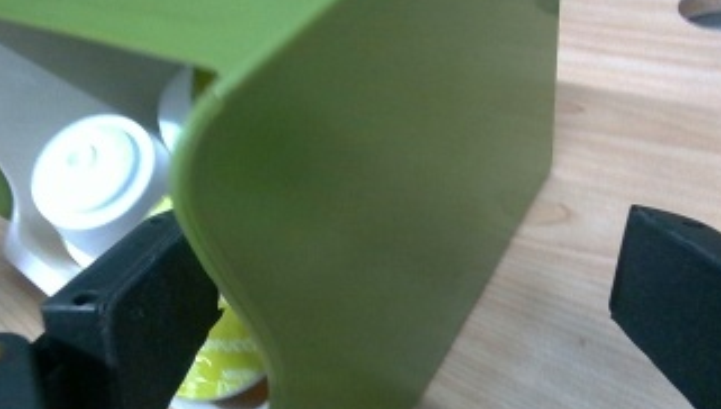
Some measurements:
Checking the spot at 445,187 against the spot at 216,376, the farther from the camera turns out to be the spot at 445,187.
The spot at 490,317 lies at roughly 17.0 cm from the camera.
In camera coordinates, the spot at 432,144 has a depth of 11.2 cm.
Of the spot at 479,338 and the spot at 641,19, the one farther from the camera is the spot at 641,19.
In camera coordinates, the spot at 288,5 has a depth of 7.5 cm.
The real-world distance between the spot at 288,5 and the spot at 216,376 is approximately 7.2 cm.
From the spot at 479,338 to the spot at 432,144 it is 8.5 cm.
